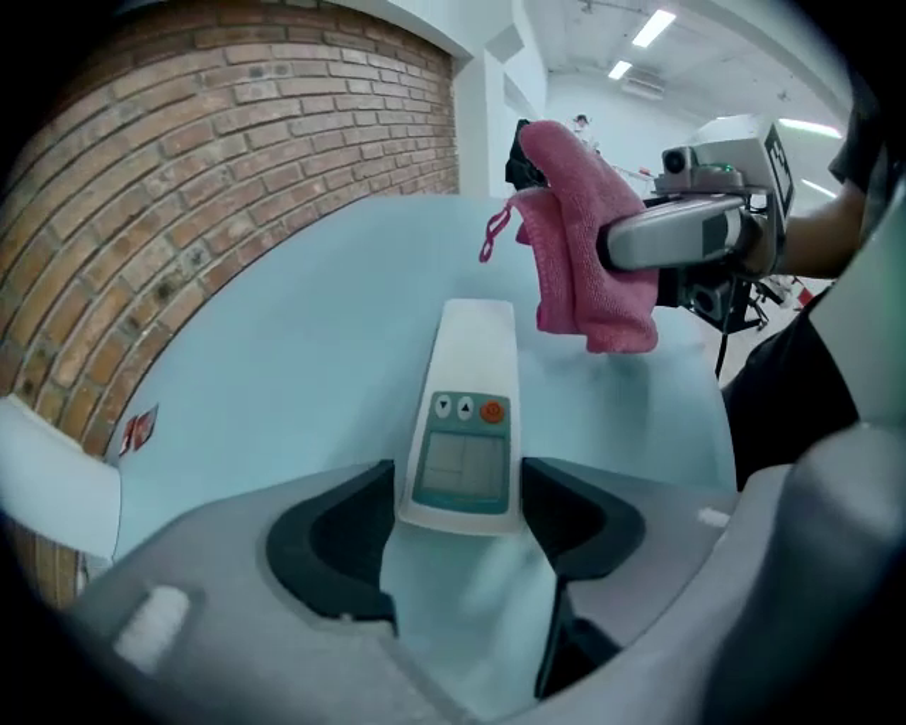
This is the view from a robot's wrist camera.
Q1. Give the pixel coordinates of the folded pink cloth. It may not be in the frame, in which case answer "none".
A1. x=574, y=262

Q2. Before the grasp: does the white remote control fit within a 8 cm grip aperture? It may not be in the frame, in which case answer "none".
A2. Yes.

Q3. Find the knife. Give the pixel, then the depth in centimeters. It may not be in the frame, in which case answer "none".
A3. none

